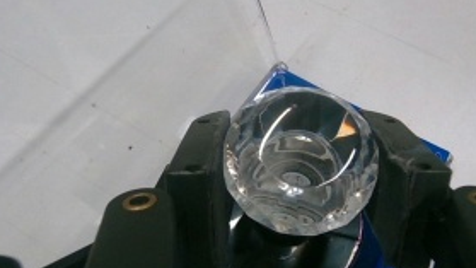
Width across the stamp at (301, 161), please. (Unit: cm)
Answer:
About 3 cm.
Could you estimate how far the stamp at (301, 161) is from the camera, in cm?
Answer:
8 cm, roughly.
